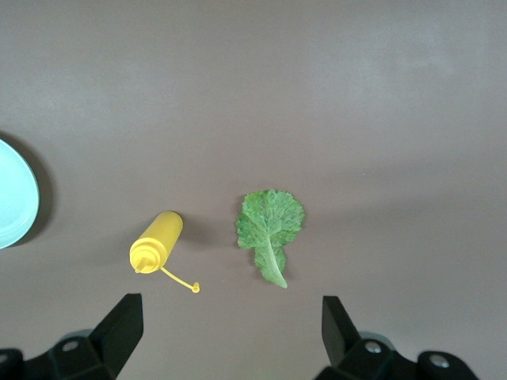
Along the tool axis, the yellow squeeze bottle seen at x=157, y=241 sits beyond the tool tip by 22.8 cm.
The distance separating the lettuce leaf seen at x=269, y=226 from the fingertips is 35.9 cm.
Aligning the TCP with the yellow squeeze bottle seen at x=157, y=241 requires a shift to the left.
